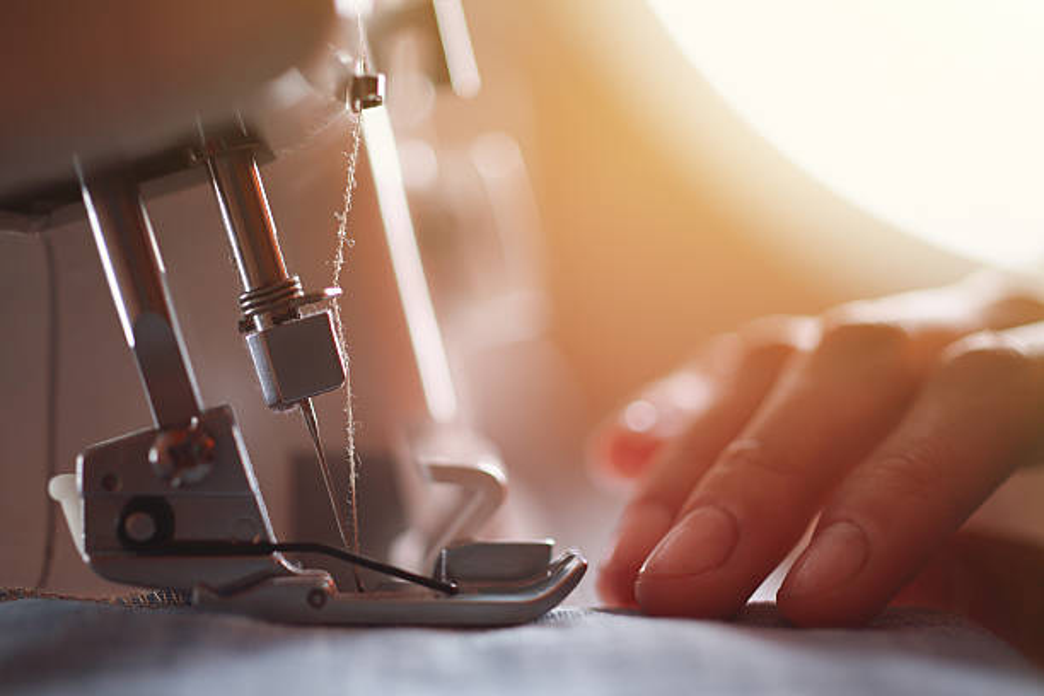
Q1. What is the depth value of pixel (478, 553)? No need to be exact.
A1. About 4 inches.

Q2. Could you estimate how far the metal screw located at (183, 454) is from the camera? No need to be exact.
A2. It's about 4 inches away.

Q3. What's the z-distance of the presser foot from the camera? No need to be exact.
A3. Approximately 4 inches.

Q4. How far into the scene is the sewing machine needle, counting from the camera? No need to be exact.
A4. Its depth is about 4 inches.

